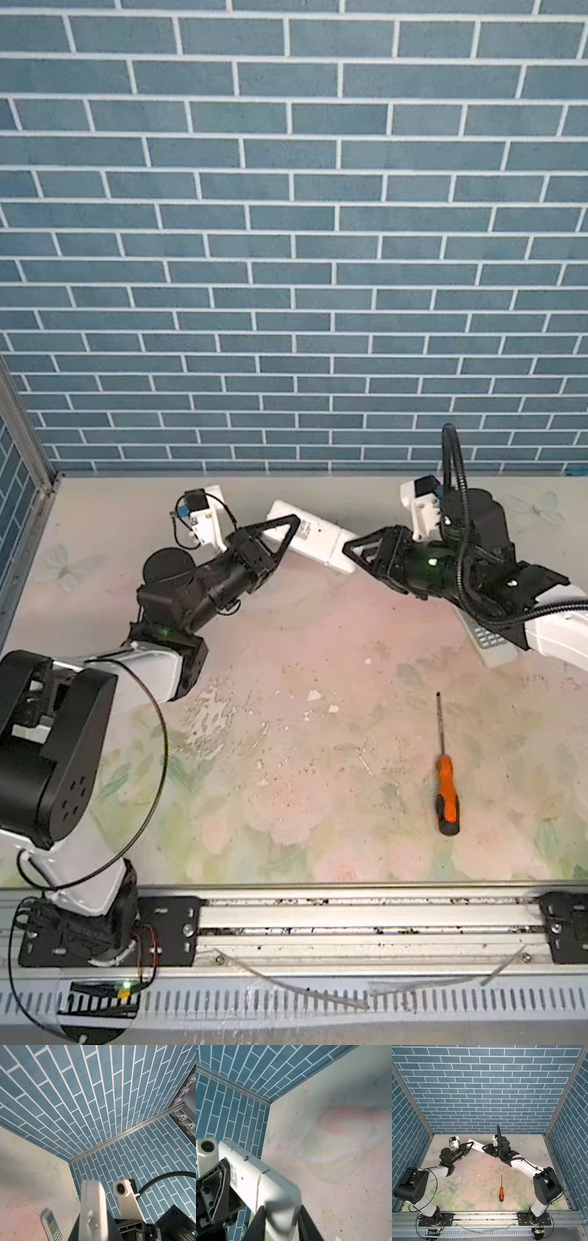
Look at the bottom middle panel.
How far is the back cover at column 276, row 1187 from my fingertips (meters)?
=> 0.025 meters
